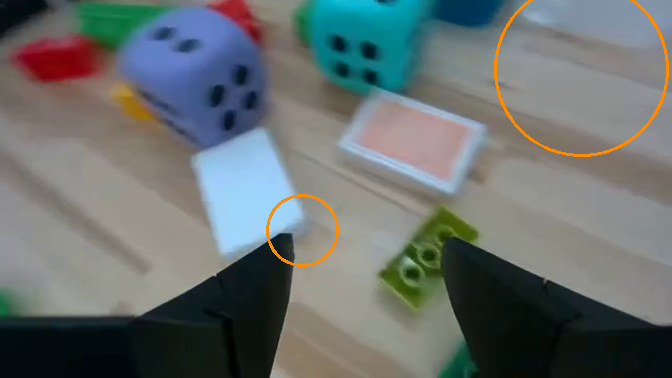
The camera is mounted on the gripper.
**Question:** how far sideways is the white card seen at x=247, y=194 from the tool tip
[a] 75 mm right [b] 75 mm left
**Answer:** [b]

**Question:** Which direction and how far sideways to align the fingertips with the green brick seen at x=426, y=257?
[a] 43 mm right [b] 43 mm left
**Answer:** [a]

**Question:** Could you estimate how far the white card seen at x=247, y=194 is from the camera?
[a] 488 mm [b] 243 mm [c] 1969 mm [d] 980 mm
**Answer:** [b]

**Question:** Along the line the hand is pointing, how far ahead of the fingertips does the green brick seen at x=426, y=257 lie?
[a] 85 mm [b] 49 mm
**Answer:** [a]

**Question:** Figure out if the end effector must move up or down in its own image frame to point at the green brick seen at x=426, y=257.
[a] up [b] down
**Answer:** [b]

